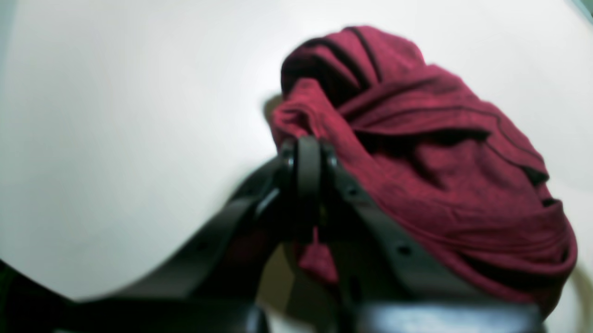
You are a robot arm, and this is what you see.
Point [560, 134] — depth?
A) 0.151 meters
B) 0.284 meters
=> B) 0.284 meters
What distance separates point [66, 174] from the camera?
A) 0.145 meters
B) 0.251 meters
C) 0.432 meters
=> A) 0.145 meters
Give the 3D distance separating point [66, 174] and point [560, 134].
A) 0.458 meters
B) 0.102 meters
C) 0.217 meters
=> A) 0.458 meters
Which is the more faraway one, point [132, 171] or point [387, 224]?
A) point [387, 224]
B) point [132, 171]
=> B) point [132, 171]
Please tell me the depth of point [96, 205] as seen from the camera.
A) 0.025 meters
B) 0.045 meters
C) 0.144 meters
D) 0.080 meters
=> C) 0.144 meters
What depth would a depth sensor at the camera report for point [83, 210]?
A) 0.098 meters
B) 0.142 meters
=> B) 0.142 meters
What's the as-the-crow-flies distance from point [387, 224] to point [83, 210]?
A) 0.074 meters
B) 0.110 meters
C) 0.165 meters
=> C) 0.165 meters
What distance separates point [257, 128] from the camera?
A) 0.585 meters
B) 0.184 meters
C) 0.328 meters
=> B) 0.184 meters
